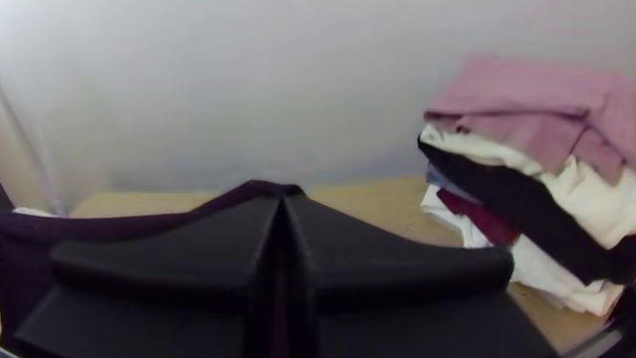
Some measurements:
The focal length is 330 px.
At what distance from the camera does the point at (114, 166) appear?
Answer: 33.5 inches.
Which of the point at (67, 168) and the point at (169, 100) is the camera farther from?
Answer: The point at (67, 168).
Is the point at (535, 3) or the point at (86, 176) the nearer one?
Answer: The point at (535, 3).
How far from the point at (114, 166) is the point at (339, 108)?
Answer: 27.2 inches.
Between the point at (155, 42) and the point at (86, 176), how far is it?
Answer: 23.9 inches.
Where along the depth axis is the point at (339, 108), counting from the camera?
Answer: 24.4 inches.
